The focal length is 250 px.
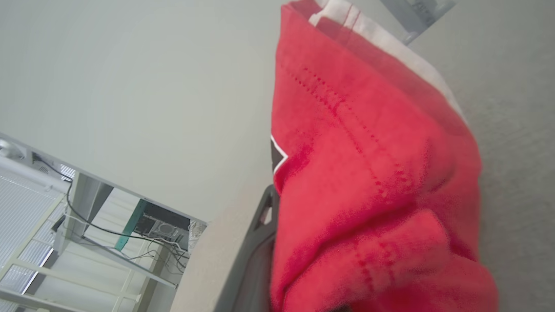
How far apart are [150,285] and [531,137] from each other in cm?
253.0

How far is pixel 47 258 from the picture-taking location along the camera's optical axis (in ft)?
6.060

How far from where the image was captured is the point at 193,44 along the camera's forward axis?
0.584m

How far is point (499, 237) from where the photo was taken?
11.4 cm

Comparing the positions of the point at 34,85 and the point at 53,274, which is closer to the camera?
the point at 34,85

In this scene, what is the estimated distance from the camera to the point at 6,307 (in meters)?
1.633

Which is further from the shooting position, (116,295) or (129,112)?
(116,295)

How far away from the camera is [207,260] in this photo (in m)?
0.470

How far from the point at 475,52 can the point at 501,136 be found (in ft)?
0.290

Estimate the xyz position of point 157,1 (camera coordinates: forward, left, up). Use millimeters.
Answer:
(531, 247, 318)

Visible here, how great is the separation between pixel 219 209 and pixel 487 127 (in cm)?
93.1

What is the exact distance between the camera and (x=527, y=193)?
113 mm

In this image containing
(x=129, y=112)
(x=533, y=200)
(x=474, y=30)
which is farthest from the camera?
(x=129, y=112)

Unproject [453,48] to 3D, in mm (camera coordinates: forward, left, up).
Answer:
(211, -149, 90)

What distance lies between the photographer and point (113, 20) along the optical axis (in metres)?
0.558

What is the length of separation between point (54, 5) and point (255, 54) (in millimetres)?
439

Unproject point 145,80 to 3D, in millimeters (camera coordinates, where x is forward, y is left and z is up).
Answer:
(646, 332, 190)

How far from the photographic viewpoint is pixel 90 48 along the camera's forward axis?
59.9cm

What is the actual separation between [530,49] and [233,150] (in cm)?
69.3

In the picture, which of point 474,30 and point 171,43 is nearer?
point 474,30

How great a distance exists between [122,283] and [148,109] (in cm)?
203.3

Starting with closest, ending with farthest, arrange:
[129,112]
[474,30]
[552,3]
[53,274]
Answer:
[552,3] < [474,30] < [129,112] < [53,274]

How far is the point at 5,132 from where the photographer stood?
76.6 centimetres
